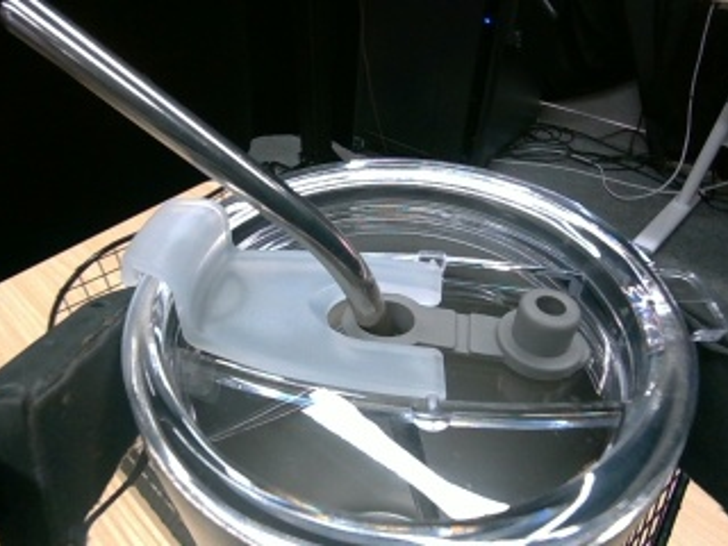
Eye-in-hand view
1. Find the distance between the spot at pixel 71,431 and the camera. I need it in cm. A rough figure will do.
6 cm
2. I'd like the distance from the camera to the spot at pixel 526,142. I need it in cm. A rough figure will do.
206 cm
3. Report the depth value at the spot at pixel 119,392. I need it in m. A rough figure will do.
0.07 m
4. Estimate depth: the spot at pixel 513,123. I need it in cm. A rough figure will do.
188 cm
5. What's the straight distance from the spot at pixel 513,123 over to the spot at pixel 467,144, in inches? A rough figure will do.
13 in
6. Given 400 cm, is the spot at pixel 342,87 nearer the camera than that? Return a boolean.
True
